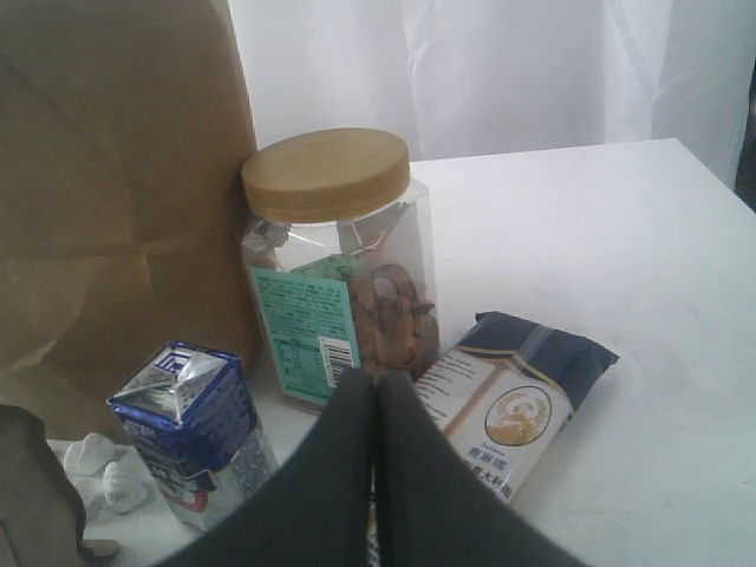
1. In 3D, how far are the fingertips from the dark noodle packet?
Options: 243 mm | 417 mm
243 mm
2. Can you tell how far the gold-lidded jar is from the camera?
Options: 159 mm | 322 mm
322 mm
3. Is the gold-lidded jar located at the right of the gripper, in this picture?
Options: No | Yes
No
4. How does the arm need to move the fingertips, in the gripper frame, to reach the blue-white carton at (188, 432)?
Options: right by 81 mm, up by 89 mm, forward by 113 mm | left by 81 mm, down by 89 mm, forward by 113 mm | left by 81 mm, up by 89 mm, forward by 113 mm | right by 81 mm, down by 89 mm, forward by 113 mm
left by 81 mm, down by 89 mm, forward by 113 mm
